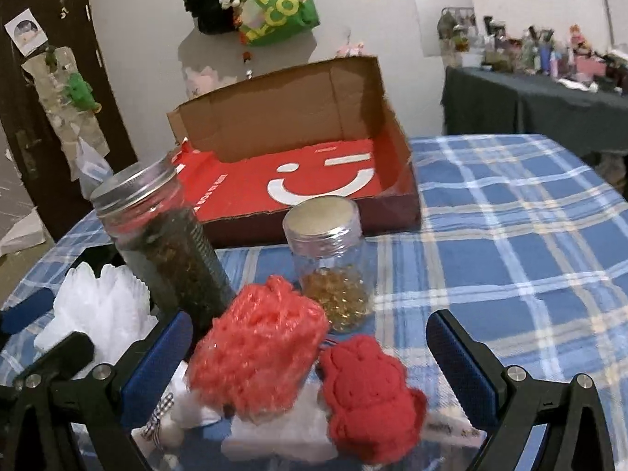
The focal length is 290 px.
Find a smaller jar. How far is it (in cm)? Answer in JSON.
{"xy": [326, 242], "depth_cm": 13.7}
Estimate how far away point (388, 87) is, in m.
1.173
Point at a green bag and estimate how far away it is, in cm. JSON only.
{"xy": [277, 11], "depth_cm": 87.4}
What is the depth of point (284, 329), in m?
0.121
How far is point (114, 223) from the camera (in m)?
0.130
